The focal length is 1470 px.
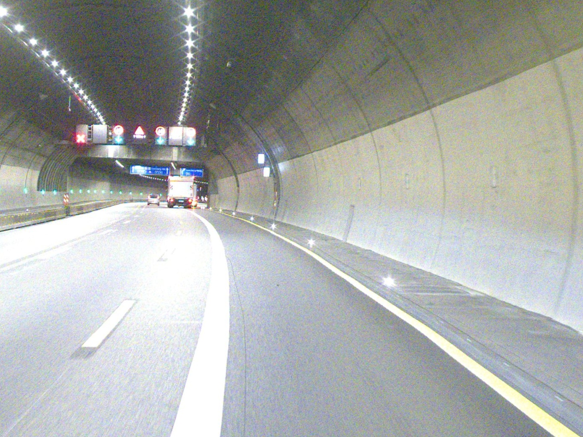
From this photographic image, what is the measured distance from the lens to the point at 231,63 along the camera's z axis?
6227cm

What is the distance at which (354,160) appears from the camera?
151 feet

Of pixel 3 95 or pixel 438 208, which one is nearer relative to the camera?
pixel 438 208

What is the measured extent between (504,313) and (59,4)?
39.3 metres

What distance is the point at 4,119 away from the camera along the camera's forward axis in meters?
78.8

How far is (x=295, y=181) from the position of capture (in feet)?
251

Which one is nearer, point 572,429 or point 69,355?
point 572,429

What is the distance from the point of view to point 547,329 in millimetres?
15198

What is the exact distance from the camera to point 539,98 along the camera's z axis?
18.7 metres

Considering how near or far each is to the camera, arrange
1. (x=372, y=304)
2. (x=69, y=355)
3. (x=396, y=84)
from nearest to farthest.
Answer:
(x=69, y=355) < (x=372, y=304) < (x=396, y=84)

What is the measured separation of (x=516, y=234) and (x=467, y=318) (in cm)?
489

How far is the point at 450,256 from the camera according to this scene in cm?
2633

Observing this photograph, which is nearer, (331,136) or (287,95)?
(331,136)

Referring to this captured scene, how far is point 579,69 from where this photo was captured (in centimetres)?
1624

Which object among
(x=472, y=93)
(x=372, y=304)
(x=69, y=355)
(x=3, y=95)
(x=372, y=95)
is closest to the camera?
(x=69, y=355)

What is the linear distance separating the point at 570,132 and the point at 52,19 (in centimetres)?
4090

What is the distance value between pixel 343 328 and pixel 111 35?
4975cm

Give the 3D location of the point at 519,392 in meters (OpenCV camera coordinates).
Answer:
(1.69, 1.28, 10.91)

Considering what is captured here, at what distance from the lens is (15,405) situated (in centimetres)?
1034

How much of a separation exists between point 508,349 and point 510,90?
25.5 ft

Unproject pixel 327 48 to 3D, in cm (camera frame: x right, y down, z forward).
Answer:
(92, -434, 3777)

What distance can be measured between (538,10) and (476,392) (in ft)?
23.9

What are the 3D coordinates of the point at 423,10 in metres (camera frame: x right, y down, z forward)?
(2.10, -3.31, 23.51)
